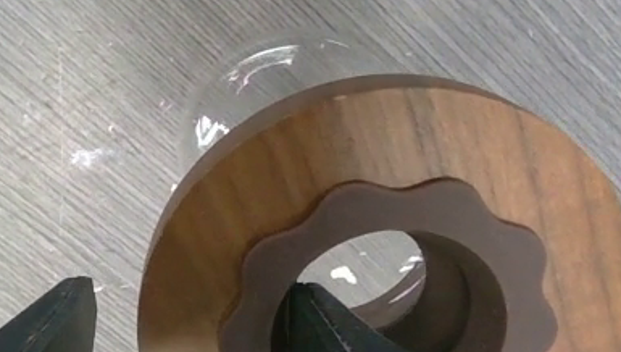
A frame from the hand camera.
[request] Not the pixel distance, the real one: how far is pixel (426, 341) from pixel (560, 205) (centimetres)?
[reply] 4.3 cm
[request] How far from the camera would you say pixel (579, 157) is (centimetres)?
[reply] 13.4 cm
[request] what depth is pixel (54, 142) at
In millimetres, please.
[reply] 263 mm
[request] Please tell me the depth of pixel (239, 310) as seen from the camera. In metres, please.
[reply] 0.132 m
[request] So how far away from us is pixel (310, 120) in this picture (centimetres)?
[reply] 12.3 cm
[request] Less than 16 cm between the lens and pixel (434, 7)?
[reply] No
